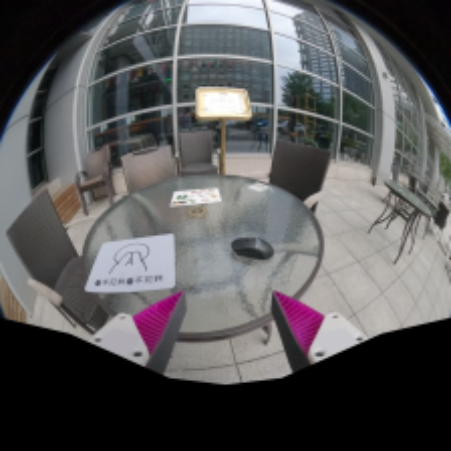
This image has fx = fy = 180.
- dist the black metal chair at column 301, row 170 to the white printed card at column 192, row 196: 96.1 centimeters
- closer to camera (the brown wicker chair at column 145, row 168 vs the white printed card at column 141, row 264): the white printed card
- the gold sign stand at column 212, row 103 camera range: 111.7 centimeters
